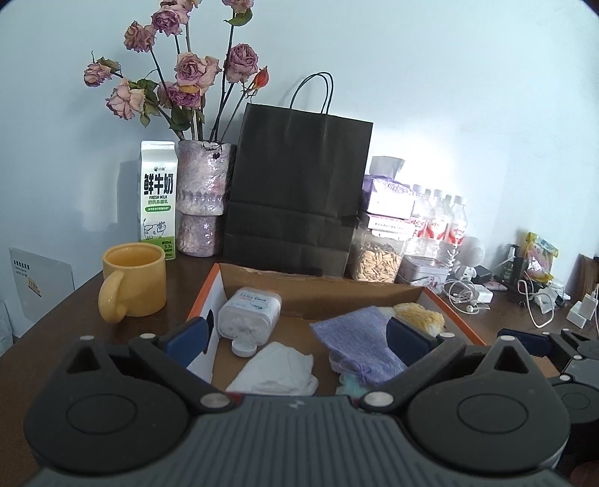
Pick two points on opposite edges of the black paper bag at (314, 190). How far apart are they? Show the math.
Physical size ≈ 25.0 cm
Endpoints: (233, 176), (359, 198)
Size in pixels = √((359 - 233)² + (198 - 176)²) = 128 px
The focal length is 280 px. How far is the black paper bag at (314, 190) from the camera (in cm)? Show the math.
Depth = focal length · physical size / size in pixels = 280 · 25.0 / 128 = 54.7 cm
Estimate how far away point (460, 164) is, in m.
0.619
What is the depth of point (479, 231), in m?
0.677
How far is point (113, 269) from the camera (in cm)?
29.8
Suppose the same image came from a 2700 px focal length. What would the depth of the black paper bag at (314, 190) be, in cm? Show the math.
Depth = focal length · physical size / size in pixels = 2700 · 25.0 / 128 = 527.3 cm
